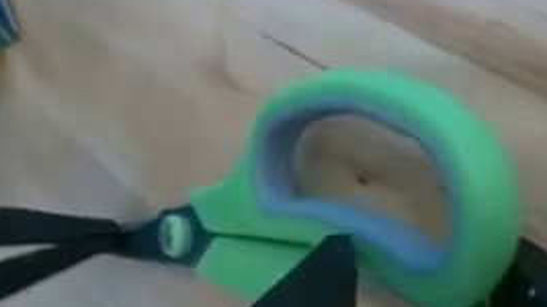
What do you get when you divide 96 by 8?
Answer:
Dividing 96 by 8 gives 12.
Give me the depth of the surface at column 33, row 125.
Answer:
Roughly 28.5 centimeters from the viewpoint.
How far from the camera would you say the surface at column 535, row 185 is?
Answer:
Close to 11.1 centimeters.
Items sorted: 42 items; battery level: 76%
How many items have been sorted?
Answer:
42 items
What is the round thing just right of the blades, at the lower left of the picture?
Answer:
It is the green pivot of a pair of scissors.
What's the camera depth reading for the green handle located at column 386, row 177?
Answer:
Around 14.0 centimeters.
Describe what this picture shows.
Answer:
A pair of scissors with green handles and dark blades lies slightly open on a light wooden surface, with dark gripper parts at the bottom edge.
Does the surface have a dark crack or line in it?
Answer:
Yes, it does.
